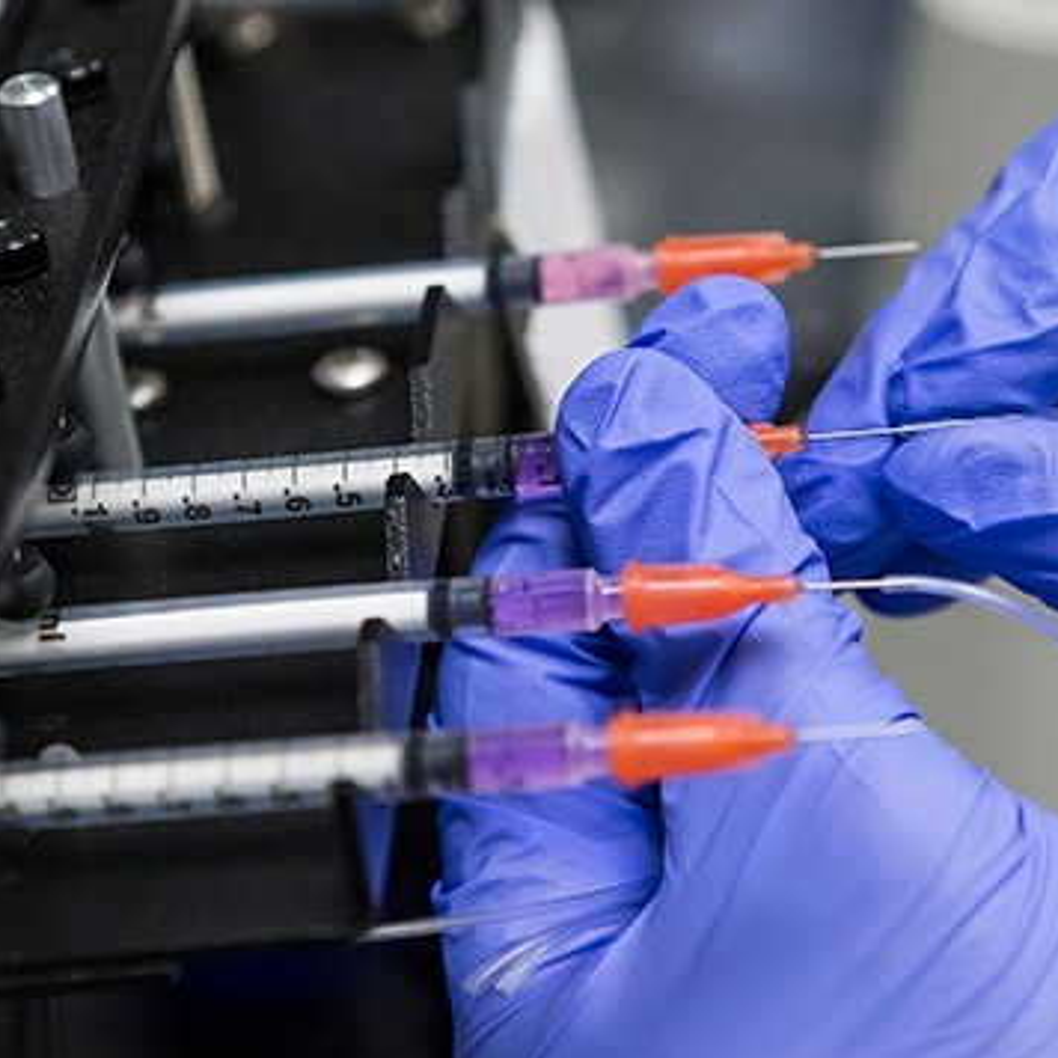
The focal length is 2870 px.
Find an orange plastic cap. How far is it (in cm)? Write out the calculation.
Location: (685, 744)
Endpoints: (604, 750), (792, 735)
Size in the image = √((792 - 604)² + (750 - 735)²) = 189 px
Physical size ≈ 1.8 cm
Distance = focal length · physical size / size in the image = 2870 · 1.8 / 189 = 27.3 cm
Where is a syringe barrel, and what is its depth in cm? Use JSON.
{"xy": [114, 789], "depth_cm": 27.4}
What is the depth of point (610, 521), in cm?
30.8
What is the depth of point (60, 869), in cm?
28.5
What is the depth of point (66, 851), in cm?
28.7
